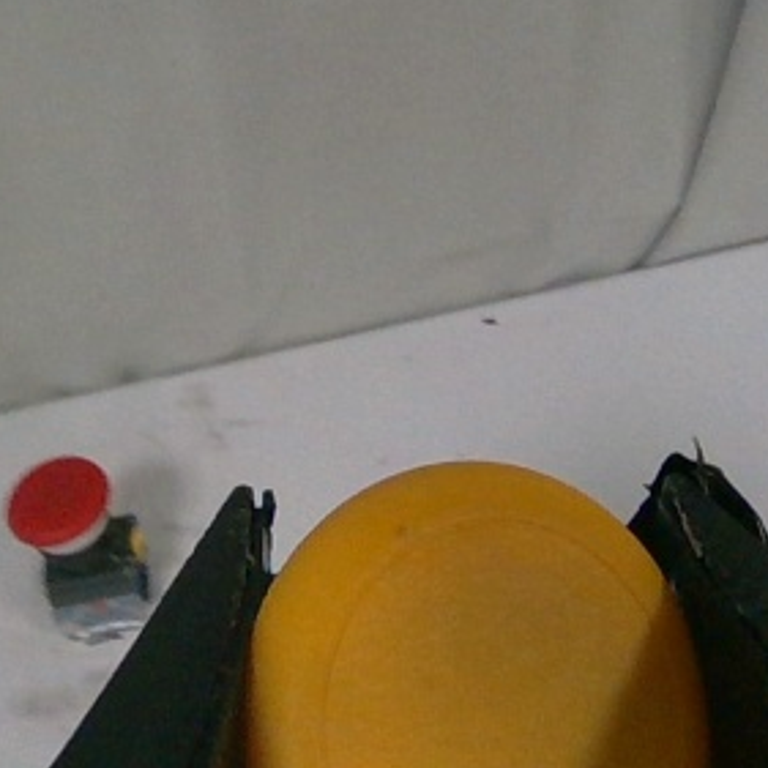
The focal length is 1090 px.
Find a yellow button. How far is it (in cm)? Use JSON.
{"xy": [479, 725], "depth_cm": 7.6}
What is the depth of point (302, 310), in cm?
50.8
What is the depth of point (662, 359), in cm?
50.6
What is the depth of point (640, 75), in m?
0.429
